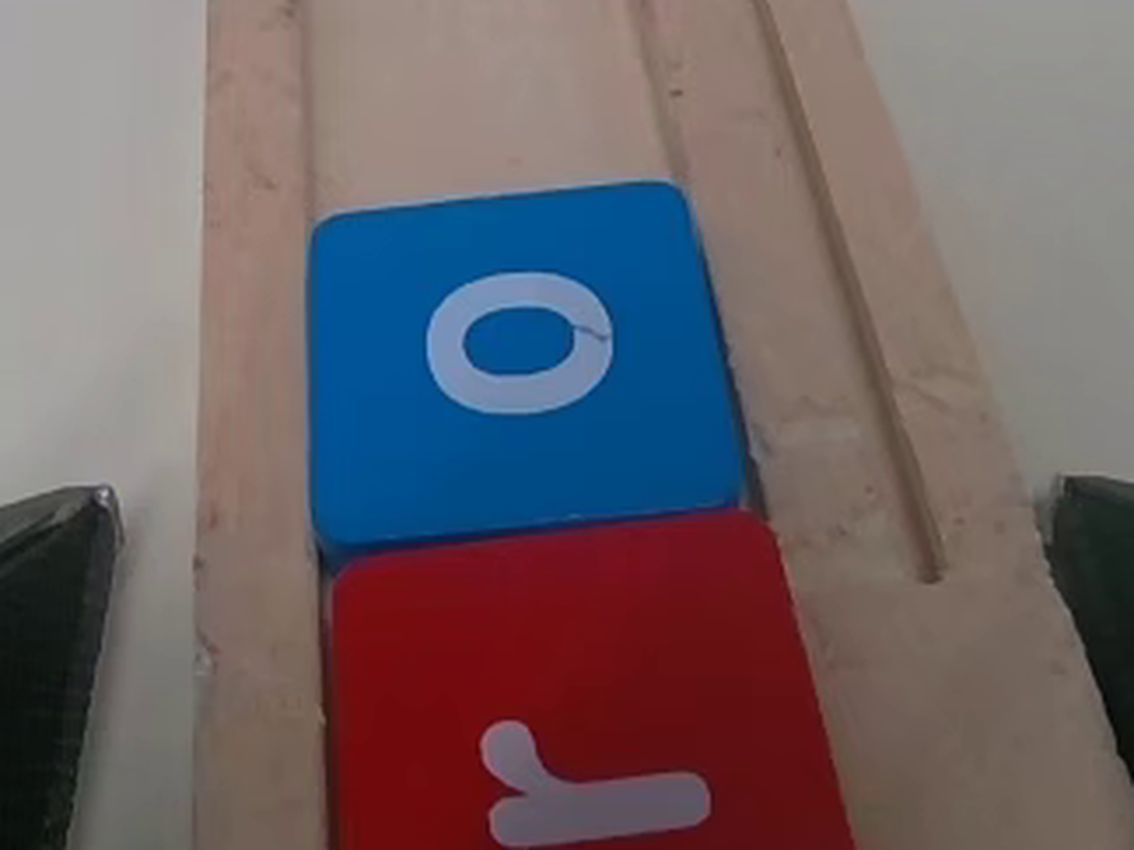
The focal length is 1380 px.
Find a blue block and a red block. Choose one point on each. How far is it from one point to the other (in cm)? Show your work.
Blue block: pixel (516, 351), depth ~ 9.8 cm
Red block: pixel (586, 781), depth ~ 7.9 cm
Difference across the image ~ 2.6 cm
Depth difference = 9.8 - 7.9 = 1.9 cm
Straight-line distance = sqrt(difference across the image**2 + depth difference**2) = sqrt(2.6**2 + 1.9**2) = 3.2 cm
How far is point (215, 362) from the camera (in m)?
0.10
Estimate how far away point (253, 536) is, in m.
0.09
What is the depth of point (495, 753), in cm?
8.0
